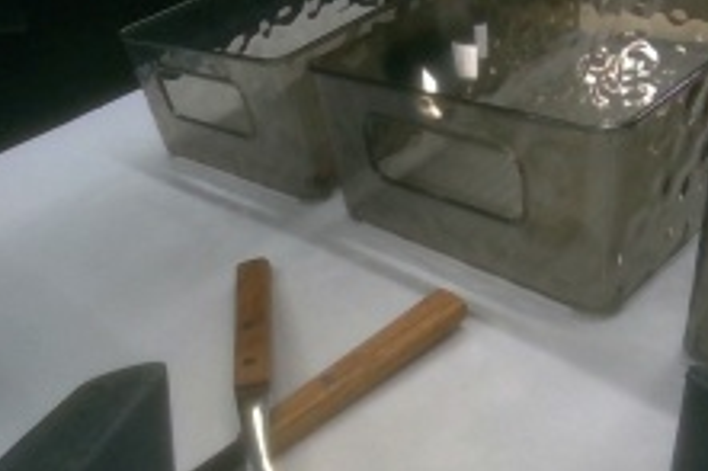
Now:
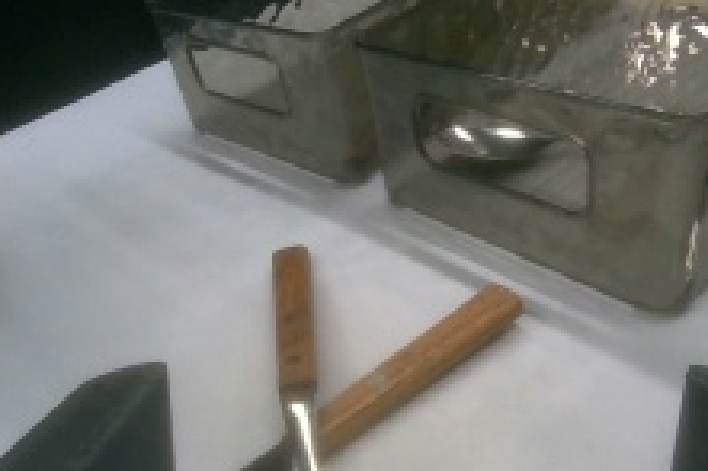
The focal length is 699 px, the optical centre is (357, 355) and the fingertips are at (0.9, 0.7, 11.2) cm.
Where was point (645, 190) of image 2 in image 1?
[574, 198]
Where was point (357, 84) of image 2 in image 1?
[314, 106]
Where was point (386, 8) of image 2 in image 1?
[342, 34]
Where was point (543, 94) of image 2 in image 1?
[476, 110]
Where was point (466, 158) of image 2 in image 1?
[416, 174]
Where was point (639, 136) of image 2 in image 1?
[563, 147]
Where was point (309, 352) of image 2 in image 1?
[264, 355]
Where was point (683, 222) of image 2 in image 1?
[610, 228]
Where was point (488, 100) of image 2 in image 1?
[431, 118]
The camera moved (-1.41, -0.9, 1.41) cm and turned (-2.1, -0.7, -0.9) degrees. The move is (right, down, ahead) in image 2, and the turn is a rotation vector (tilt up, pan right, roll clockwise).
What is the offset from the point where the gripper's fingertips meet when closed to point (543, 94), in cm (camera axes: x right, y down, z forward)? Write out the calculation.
Same point in image 1: (476, 110)
Lens distortion: small
Without the rotation = (476, 110) rotated by (2.1, 0.7, 0.9) degrees = (491, 82)
Disparity in x = 491 - 543 = -52 px
Pixels from centre = 491 - 357 = 134 px
Depth = (focal length * move right - pixels from centre * move ahead) / disparity = (699 * (-1.41) - 134 * 1.41) / (-52) = (-985.59 - 188.94) / (-52) = -1174.53 / (-52) = 22.6 cm
Right of the camera = (x - centre x) * depth / focal length = (543 - 357) * 22.6 / 699 = 6.0 cm
Down from the camera = (y - centre y) * depth / focal length = (94 - 355) * 22.6 / 699 = -8.4 cm
From the fingertips = (right, down, depth) - fingertips = (6.0, -8.4, 22.6) - (0.9, 0.7, 11.2) = (5.1, -9.1, 11.4) cm
Is that point where the fingertips would close? no
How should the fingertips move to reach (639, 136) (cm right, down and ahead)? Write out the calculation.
Same point in image 1: (563, 147)
Lens distortion: small
Without the rotation = (563, 147) rotated by (2.1, 0.7, 0.9) degrees = (578, 121)
Disparity in x = 578 - 639 = -61 px
Pixels from centre = 578 - 357 = 221 px
Depth = (focal length * move right - pixels from centre * move ahead) / disparity = (699 * (-1.41) - 221 * 1.41) / (-61) = (-985.59 - 311.61) / (-61) = -1297.2 / (-61) = 21.3 cm
Right of the camera = (x - centre x) * depth / focal length = (639 - 357) * 21.3 / 699 = 8.6 cm
Down from the camera = (y - centre y) * depth / focal length = (136 - 355) * 21.3 / 699 = -6.7 cm
From the fingertips = (right, down, depth) - fingertips = (8.6, -6.7, 21.3) - (0.9, 0.7, 11.2) = (7.7, -7.4, 10.1) cm
Is that point where the fingertips would close? no
